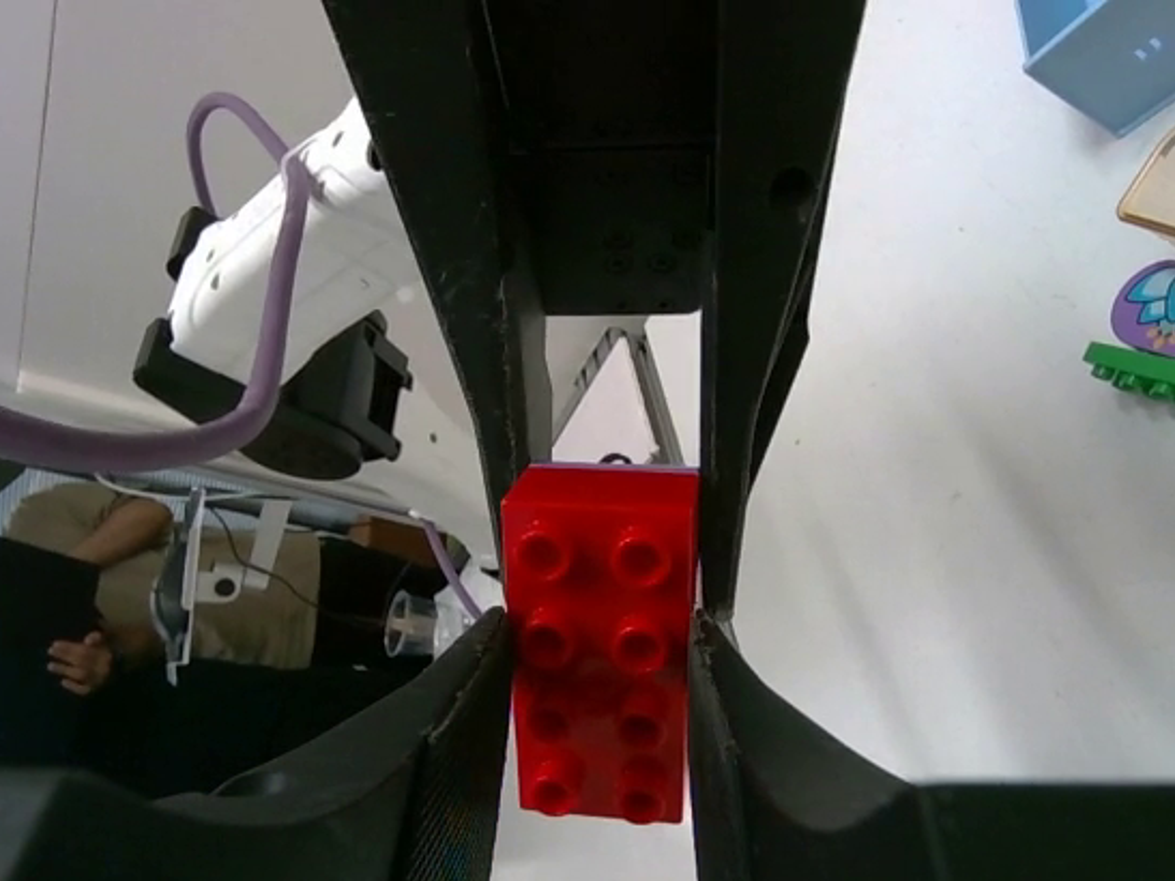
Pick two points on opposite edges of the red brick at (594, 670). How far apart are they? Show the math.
Real span ≈ 6.5 cm
Edge pixels: (589, 815), (602, 467)
Span in pixels = √((602 - 589)² + (815 - 467)²) = 348 px
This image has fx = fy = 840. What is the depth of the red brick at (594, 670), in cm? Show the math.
Depth = focal length × real span / span in pixels = 840 × 6.5 / 348 = 15.7 cm
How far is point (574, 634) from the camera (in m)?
0.143
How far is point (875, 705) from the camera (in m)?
0.487
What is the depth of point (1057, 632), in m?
0.398
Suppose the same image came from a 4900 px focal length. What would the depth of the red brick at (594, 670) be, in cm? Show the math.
Depth = focal length × real span / span in pixels = 4900 × 6.5 / 348 = 91.5 cm
